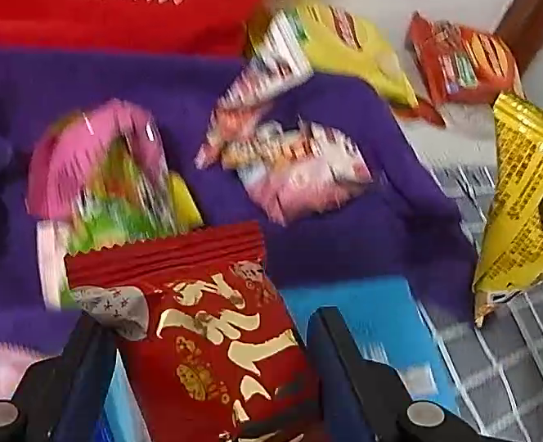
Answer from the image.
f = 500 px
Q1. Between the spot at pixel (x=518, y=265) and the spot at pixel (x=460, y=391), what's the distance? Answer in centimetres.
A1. Approximately 19.0 centimetres.

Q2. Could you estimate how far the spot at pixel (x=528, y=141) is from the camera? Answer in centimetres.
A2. The camera is 14.1 centimetres from the spot at pixel (x=528, y=141).

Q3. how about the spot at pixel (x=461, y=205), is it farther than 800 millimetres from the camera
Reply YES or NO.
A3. NO.

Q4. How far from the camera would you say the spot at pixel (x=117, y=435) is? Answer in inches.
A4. Around 8.6 inches.

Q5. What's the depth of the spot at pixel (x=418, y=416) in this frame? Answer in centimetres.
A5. The depth is 8.1 centimetres.

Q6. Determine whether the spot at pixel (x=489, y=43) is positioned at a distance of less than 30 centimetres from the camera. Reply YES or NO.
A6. NO.

